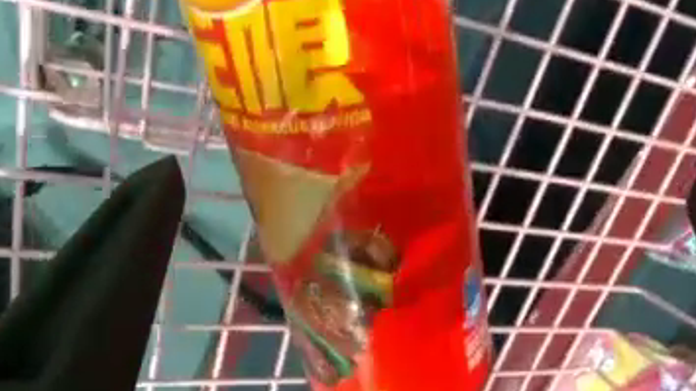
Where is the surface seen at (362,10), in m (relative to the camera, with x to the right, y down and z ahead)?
(0.003, -0.038, 0.134)

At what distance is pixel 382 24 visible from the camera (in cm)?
13.7

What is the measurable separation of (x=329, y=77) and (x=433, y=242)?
0.169 ft

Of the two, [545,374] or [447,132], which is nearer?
[447,132]

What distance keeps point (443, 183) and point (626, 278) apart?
347 millimetres

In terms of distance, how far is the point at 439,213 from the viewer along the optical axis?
16.2 cm

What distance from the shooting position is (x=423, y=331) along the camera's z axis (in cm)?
17.5

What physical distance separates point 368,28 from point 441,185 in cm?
4.4

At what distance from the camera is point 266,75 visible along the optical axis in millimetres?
141

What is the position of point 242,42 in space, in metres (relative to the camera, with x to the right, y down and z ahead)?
(-0.022, -0.032, 0.139)

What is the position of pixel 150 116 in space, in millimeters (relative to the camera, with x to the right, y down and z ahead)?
(-203, -80, 680)

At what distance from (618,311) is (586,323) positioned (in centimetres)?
3.1

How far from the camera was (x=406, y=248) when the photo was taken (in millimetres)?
162

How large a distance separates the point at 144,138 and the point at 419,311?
1.838 ft

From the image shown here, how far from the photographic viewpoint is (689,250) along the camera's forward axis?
1.398 ft

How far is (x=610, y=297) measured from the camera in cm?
45.6

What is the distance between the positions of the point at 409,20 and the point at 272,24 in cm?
2.9

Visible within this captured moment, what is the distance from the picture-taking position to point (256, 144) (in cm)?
15.3

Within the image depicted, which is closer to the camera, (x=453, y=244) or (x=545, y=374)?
(x=453, y=244)

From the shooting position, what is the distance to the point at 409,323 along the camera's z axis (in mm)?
173
